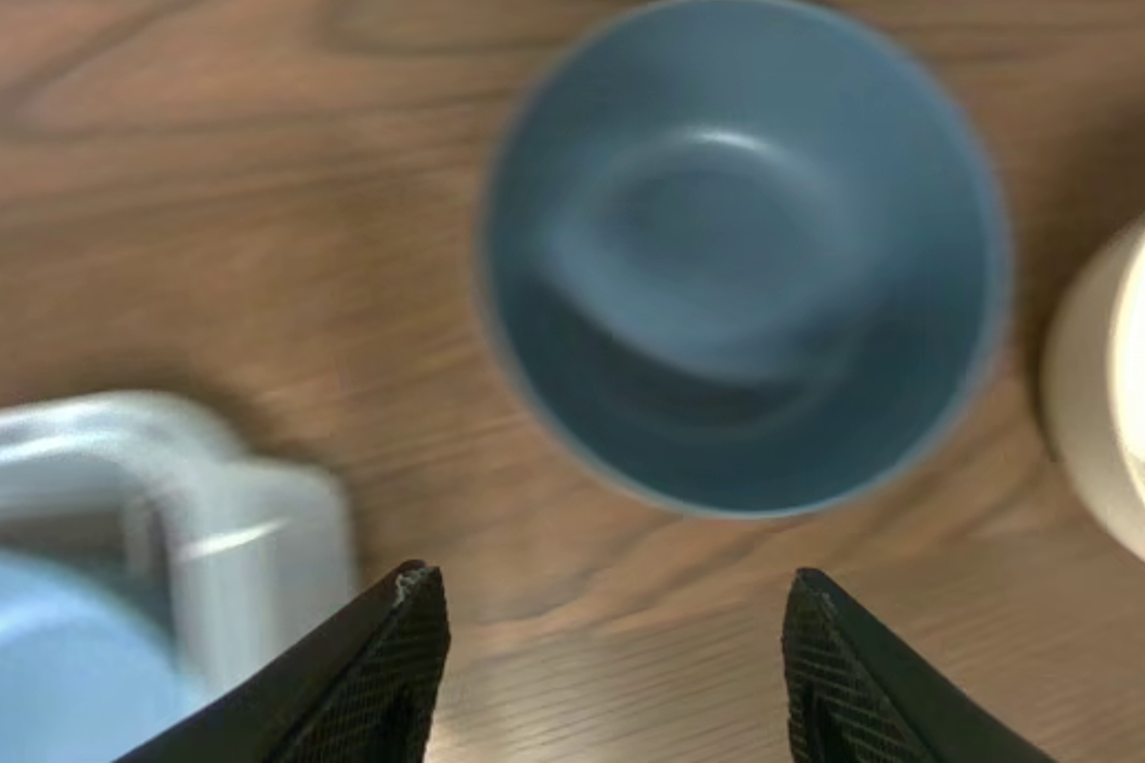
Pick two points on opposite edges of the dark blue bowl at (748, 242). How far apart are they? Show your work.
Physical size ≈ 16.8 cm
Opposite edges: (558, 67), (931, 441)
Size in pixels = sqrt((931 - 558)^2 + (441 - 67)^2) = 528 px
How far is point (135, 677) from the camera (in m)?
0.255
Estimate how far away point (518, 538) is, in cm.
27.3
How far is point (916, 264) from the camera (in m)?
0.257
